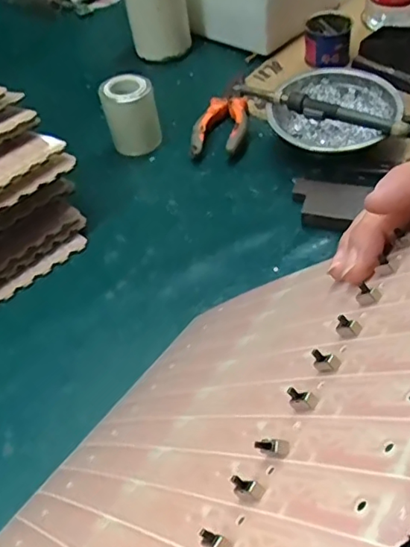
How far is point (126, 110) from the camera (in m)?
0.529
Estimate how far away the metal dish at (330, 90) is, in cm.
54.3
